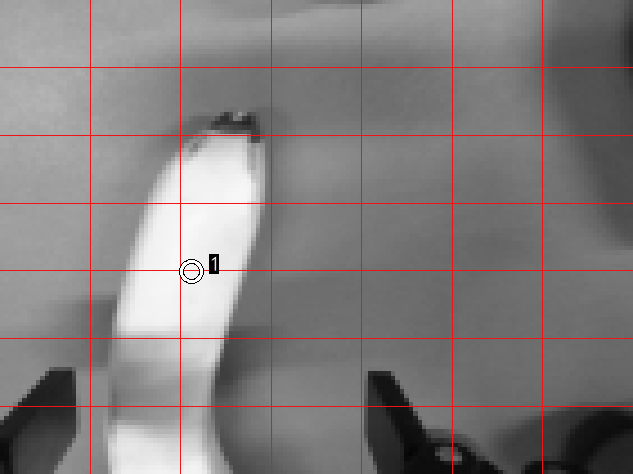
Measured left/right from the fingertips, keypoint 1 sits 0.8 centimeters to the left.
